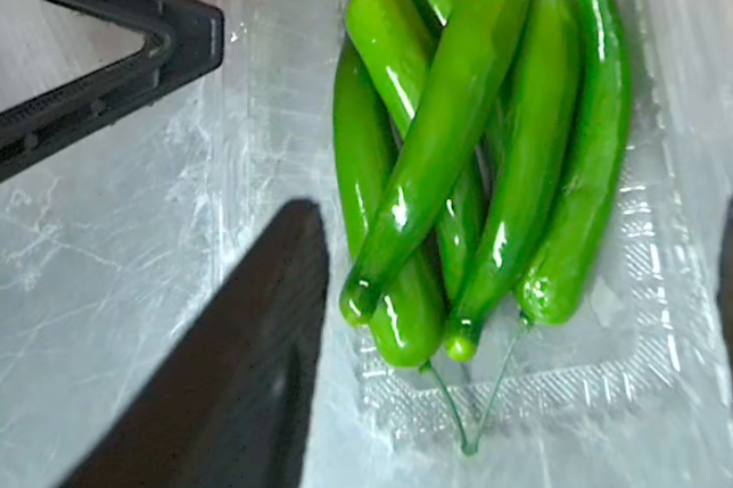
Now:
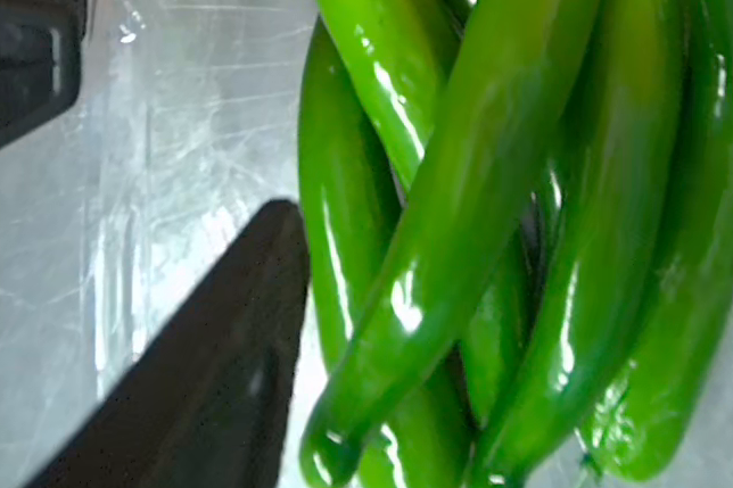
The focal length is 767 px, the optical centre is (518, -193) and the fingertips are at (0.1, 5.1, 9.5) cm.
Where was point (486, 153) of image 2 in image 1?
[453, 111]
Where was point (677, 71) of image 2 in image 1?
[575, 59]
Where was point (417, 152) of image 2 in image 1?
[409, 114]
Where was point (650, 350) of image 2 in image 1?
[558, 235]
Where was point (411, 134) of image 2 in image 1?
[406, 104]
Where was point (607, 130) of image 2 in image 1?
[530, 96]
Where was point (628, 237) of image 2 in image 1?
[544, 163]
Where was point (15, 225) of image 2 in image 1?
[117, 214]
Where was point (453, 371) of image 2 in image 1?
[433, 256]
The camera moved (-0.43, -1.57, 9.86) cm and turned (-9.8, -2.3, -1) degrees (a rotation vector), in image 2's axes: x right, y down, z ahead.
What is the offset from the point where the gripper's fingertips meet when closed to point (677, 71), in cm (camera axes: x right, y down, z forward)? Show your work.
Same point in image 1: (575, 59)
Lens distortion: small
Without the rotation = (575, 59) rotated by (9.8, 2.3, 1) degrees = (600, -78)
Disparity in y = -78 - 71 = -149 px
Pixels from centre = -78 - (-193) = 115 px
Depth = (focal length * move down - pixels from centre * move ahead) / disparity = (767 * (-1.57) - 115 * 9.86) / (-149) = (-1204.19 - 1133.9) / (-149) = -2338.09 / (-149) = 15.7 cm
Right of the camera: about 3.2 cm
Down from the camera: about 5.0 cm
From the fingertips = (right, down, depth) - fingertips = (3.2, 5.0, 15.7) - (0.1, 5.1, 9.5) = (3.1, -0.1, 6.2) cm
Would the fingertips close on that exact spot? no
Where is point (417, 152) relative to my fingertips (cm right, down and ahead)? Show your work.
Same point in image 1: (409, 114)
Lens distortion: small
Without the rotation = (409, 114) rotated by (9.8, 2.3, 1) degrees = (441, -32)
Disparity in y = -32 - 152 = -184 px
Pixels from centre = -32 - (-193) = 161 px
Depth = (focal length * move down - pixels from centre * move ahead) / disparity = (767 * (-1.57) - 161 * 9.86) / (-184) = (-1204.19 - 1587.46) / (-184) = -2791.65 / (-184) = 15.2 cm
Right of the camera: about -2.0 cm
Down from the camera: about 6.4 cm
From the fingertips = (right, down, depth) - fingertips = (-2.0, 6.4, 15.2) - (0.1, 5.1, 9.5) = (-2.1, 1.3, 5.7) cm
Would the fingertips close on that exact spot? no
